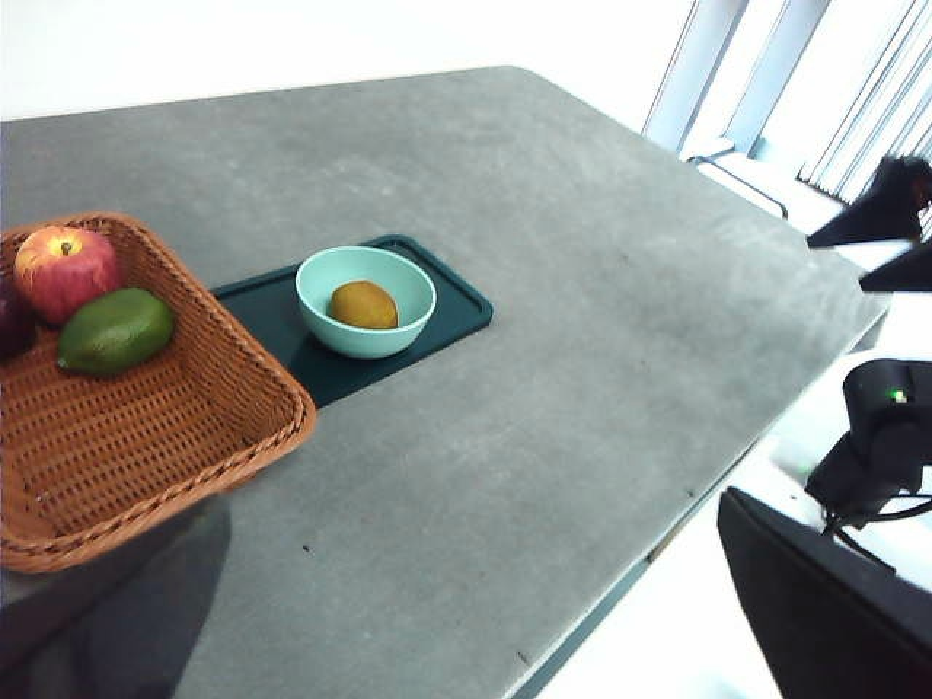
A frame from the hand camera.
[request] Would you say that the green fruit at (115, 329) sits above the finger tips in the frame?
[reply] yes
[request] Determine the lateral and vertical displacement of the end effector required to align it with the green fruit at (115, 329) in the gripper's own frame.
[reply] 25.5 cm left / 7.9 cm down
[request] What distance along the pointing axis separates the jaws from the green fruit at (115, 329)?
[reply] approx. 33.8 cm
